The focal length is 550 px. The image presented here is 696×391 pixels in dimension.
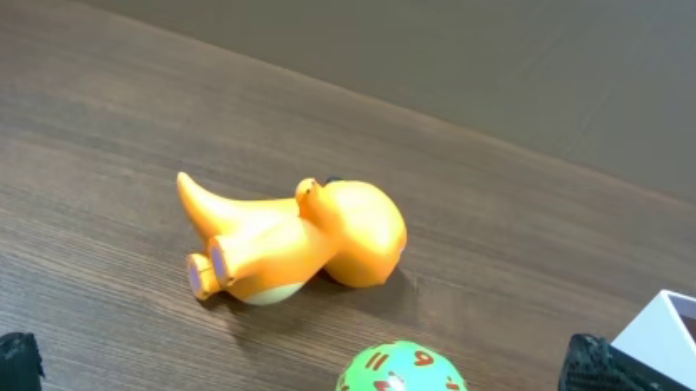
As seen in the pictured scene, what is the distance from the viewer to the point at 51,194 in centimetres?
34.2

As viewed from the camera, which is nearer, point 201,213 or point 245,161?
point 201,213

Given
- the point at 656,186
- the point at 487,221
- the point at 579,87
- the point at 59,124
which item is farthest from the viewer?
the point at 656,186

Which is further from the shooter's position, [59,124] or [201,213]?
[59,124]

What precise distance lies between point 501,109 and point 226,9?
1.086ft

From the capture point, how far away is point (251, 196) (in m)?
0.412

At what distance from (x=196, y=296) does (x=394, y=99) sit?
38.9cm

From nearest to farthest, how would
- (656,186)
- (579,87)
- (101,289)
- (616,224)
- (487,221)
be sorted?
(101,289) < (487,221) < (616,224) < (579,87) < (656,186)

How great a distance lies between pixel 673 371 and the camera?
284 mm

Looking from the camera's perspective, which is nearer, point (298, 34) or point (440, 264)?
point (440, 264)

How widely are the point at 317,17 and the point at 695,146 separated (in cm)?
44.8

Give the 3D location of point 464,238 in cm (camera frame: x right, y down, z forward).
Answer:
(9.5, 3.5, 46.2)

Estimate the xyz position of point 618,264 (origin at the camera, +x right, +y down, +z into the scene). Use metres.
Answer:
(0.240, 0.061, 0.506)

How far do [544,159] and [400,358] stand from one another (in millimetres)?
459

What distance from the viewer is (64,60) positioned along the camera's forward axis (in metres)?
0.482

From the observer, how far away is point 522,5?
563 millimetres

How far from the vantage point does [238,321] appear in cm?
31.3

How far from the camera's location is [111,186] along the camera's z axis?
0.367 m

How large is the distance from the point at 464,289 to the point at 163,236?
0.217 meters

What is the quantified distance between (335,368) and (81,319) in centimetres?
14.0

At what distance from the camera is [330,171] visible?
18.79 inches

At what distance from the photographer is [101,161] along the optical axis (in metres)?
0.385

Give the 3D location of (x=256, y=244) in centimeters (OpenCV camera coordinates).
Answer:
(-4.9, 2.6, 28.6)
